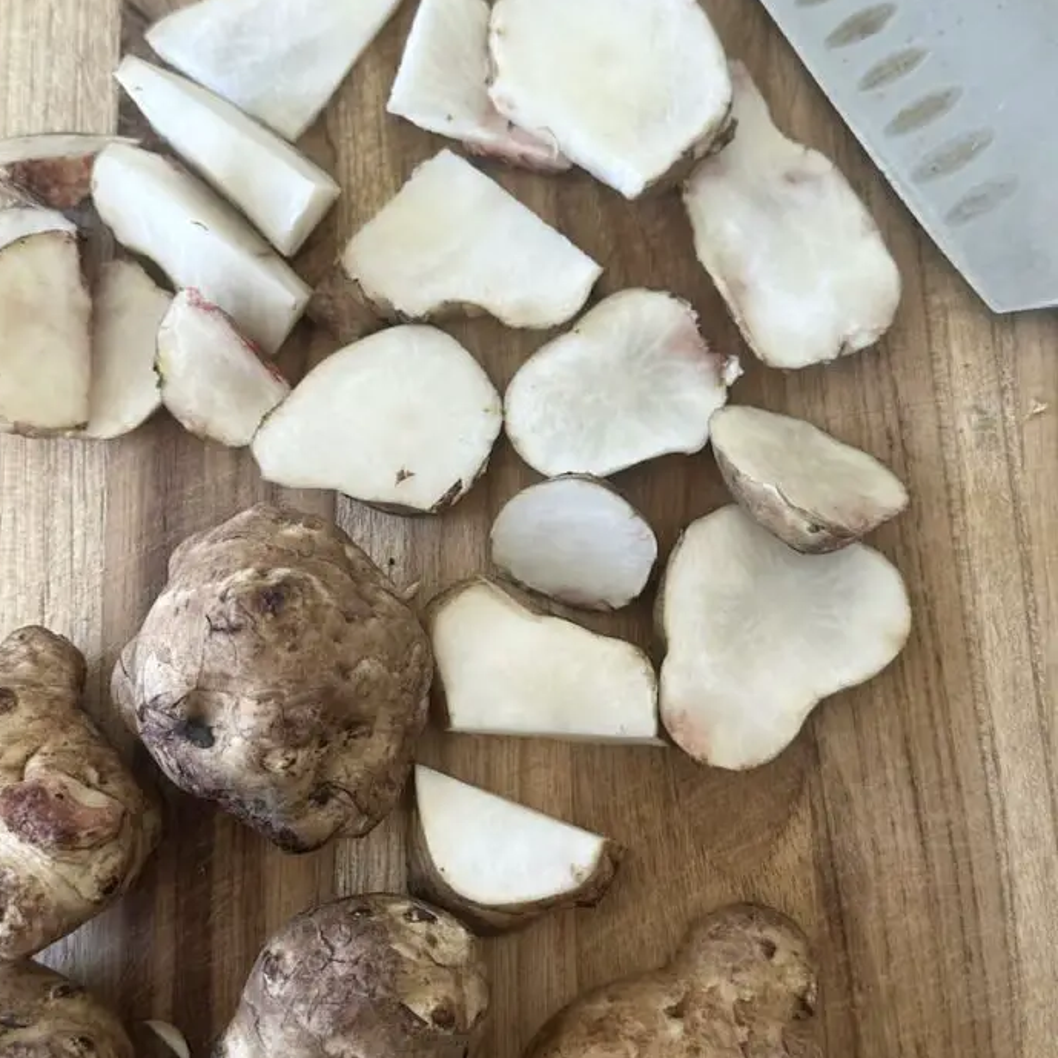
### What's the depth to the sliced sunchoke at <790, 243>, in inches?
12.1 inches

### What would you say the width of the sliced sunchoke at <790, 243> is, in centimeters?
2.7 centimeters

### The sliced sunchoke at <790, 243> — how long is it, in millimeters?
49 millimeters

